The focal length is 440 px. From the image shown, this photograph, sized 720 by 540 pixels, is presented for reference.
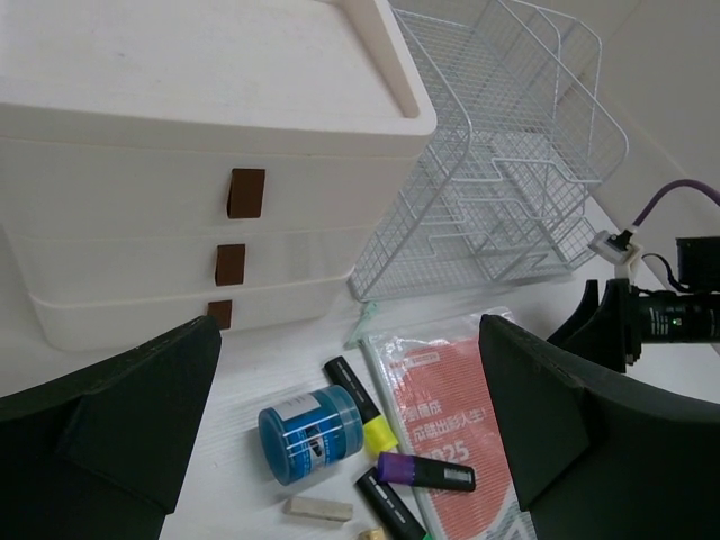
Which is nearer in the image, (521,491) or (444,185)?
(521,491)

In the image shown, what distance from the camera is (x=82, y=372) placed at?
0.095 m

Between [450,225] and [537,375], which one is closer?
[537,375]

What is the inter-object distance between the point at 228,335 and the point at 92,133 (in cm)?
25.9

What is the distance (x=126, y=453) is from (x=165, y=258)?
9.36 inches

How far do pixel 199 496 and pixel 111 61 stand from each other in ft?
1.040

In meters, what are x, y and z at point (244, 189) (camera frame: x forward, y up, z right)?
(0.273, 0.054, -0.074)

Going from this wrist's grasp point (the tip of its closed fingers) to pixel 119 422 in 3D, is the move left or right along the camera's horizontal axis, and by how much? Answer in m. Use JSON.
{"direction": "left", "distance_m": 0.045}

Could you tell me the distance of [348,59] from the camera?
0.335 metres

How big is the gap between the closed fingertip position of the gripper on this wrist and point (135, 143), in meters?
0.160

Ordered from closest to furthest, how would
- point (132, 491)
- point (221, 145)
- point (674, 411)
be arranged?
point (674, 411), point (132, 491), point (221, 145)

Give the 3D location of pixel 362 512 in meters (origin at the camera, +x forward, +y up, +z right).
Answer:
(0.390, -0.210, 0.000)

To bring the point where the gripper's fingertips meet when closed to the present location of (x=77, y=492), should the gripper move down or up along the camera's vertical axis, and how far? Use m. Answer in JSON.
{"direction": "down", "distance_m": 0.022}

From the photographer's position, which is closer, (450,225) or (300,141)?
(300,141)

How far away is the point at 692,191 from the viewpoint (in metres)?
0.747

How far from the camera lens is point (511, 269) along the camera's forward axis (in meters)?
0.627

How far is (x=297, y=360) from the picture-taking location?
450 mm

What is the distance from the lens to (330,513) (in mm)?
364

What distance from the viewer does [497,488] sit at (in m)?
0.450

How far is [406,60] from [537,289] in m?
0.438

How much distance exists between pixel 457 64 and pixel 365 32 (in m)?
0.340

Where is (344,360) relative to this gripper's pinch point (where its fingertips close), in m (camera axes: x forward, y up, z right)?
(0.312, -0.072, -0.013)

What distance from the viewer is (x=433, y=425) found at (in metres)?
0.464

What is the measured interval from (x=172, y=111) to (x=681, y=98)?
0.854 meters

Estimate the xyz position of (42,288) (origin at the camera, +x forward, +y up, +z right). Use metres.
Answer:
(0.294, -0.008, -0.217)

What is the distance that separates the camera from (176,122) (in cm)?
22.5

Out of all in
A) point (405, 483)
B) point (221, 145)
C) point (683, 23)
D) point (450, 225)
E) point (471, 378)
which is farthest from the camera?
point (683, 23)
